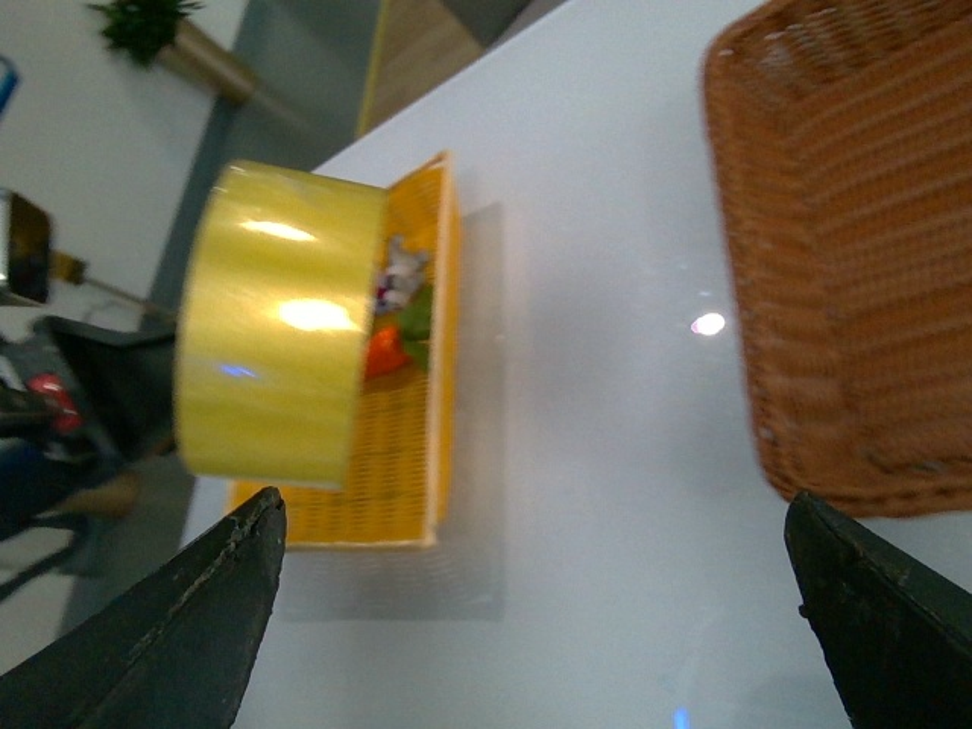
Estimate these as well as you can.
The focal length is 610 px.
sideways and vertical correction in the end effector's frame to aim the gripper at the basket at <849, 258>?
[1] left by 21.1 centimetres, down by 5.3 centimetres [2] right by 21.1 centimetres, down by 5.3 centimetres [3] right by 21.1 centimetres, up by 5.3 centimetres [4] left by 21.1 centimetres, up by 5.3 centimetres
[2] right by 21.1 centimetres, down by 5.3 centimetres
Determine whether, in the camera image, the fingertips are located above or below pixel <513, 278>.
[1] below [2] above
[1] below
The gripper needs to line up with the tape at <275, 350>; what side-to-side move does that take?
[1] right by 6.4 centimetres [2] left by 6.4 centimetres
[2] left by 6.4 centimetres
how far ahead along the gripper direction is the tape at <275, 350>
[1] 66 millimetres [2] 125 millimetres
[1] 66 millimetres
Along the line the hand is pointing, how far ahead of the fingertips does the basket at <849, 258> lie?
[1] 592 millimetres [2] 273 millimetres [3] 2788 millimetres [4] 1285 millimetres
[2] 273 millimetres
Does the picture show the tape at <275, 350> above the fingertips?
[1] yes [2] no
[1] yes
